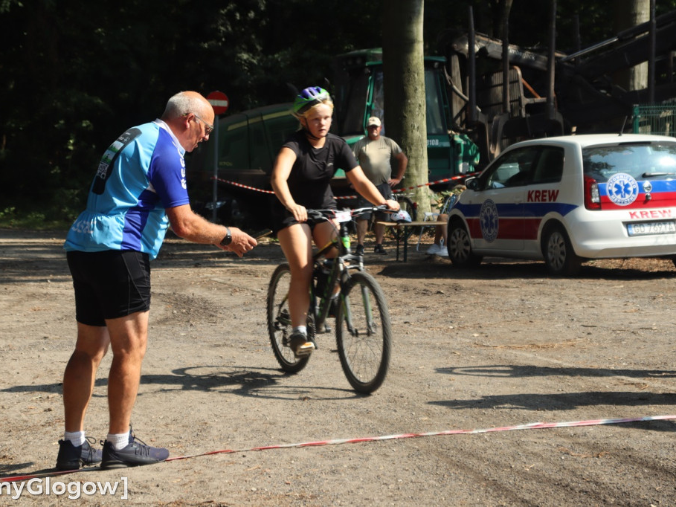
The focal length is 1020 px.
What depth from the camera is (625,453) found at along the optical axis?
4.99 m

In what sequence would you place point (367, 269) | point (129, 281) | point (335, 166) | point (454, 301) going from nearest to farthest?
point (129, 281), point (335, 166), point (454, 301), point (367, 269)

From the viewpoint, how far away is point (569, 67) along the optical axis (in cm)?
2115

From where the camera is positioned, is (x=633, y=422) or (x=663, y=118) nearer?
(x=633, y=422)

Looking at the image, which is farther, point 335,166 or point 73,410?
point 335,166

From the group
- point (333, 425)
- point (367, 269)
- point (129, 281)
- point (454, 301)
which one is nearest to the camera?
point (129, 281)

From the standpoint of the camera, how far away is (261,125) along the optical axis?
74.6ft

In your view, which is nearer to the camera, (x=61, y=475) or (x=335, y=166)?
(x=61, y=475)

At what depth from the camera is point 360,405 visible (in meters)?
6.23

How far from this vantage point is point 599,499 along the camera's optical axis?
429 centimetres

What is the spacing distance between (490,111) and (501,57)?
1141 millimetres

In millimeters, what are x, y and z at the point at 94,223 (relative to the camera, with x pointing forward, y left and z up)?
(4810, 1144, 142)

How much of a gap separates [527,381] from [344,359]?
4.10ft

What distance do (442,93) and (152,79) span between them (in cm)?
1529

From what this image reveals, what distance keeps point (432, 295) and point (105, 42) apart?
23.8 m

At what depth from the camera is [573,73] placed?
2104 centimetres

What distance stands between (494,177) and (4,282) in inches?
257

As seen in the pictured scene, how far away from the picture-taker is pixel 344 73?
20.9 m

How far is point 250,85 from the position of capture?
1205 inches

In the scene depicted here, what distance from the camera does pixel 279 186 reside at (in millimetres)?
6545

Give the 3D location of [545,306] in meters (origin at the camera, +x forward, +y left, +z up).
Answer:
(10.29, -2.10, -0.54)

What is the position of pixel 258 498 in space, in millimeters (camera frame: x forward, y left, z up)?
(4431, 346, -1065)

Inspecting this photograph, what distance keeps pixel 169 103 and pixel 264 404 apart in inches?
85.0
